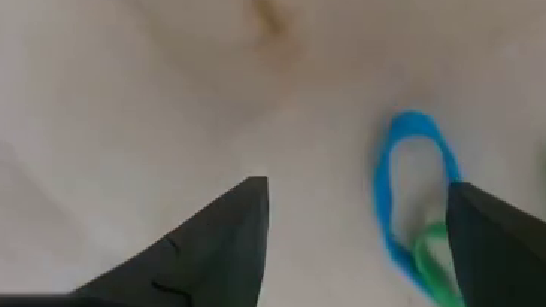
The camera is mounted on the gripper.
(1) Could you check if pixel 352,136 is closer to the camera than 3 inches?
Solution: no
(2) Please tell me the depth of pixel 52,280 as seen from the camera. A rough figure will do. Say it as you would aloud.
Solution: six inches
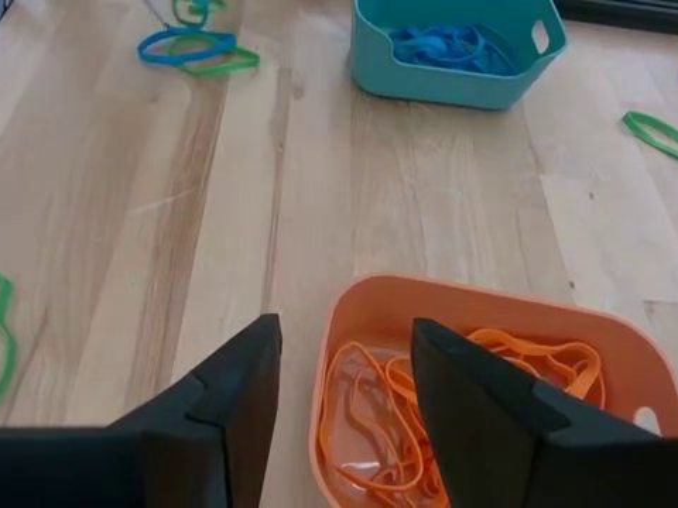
(3) Could you check if pixel 455,154 is closer to the camera than 7.4 inches?
Solution: no
(4) Please tell me the depth of pixel 649,50 as seen from the camera. A rough figure will do. Say it as you would aloud.
Solution: eighteen inches
